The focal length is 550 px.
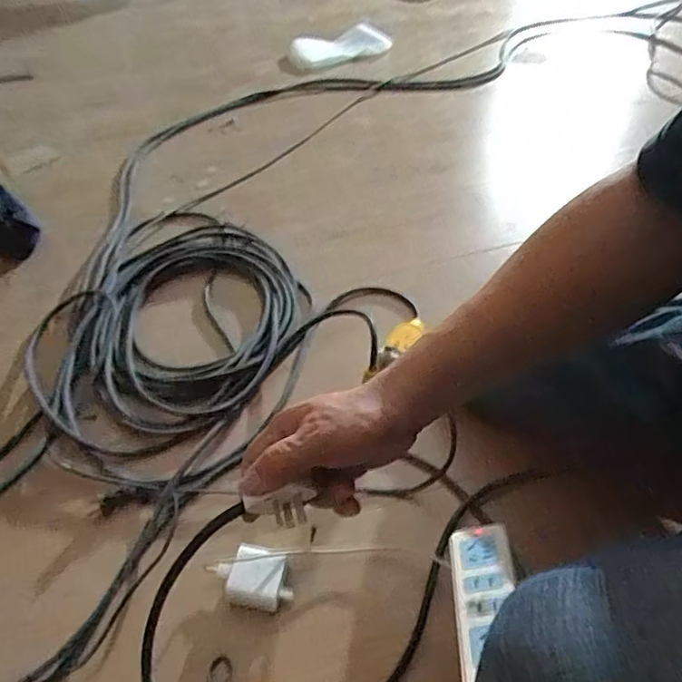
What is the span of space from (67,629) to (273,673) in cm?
23.2

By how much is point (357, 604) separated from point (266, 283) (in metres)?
0.543

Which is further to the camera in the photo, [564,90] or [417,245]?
[564,90]

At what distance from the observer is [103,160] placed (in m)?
1.432

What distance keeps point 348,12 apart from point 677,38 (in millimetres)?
1128

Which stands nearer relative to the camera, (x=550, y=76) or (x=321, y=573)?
(x=321, y=573)

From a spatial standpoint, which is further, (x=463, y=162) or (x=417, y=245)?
(x=463, y=162)

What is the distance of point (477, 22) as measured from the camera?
1.923 metres

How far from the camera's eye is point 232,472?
0.712 m

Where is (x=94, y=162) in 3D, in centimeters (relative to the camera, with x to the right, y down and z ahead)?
(-63.6, -46.0, 141.6)

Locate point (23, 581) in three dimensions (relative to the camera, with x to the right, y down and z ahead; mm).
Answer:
(-370, 280, 638)

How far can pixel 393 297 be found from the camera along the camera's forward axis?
95.4 centimetres

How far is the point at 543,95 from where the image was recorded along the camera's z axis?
5.550 ft

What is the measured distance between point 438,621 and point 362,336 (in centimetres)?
42.0

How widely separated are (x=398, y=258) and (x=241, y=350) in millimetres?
362

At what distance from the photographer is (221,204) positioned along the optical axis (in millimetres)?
1162

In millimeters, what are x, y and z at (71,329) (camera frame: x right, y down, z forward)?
(-443, -19, 899)

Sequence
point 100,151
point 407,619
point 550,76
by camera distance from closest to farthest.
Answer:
point 407,619, point 100,151, point 550,76

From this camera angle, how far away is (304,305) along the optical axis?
3.204ft

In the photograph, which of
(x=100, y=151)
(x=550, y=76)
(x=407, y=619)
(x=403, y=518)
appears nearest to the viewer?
(x=407, y=619)

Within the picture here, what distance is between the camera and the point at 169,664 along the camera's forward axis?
57.4 cm

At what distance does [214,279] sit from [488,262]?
500 millimetres

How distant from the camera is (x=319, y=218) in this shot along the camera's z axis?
3.649 feet
